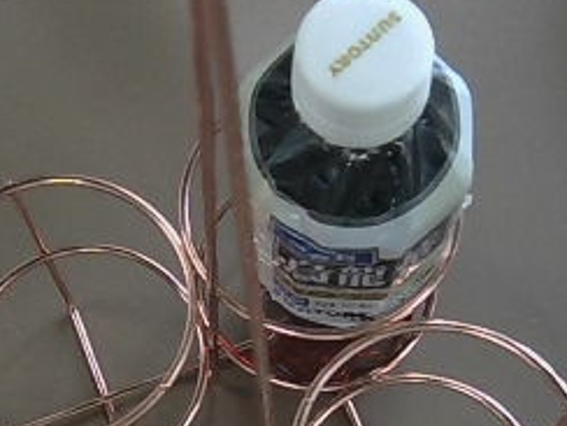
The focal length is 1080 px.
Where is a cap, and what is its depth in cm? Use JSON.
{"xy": [365, 43], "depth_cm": 22.8}
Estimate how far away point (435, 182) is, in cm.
25.8
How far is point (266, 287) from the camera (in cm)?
32.7
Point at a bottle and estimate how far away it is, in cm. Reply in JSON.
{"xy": [356, 115], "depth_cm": 23.0}
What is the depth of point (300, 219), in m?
0.261
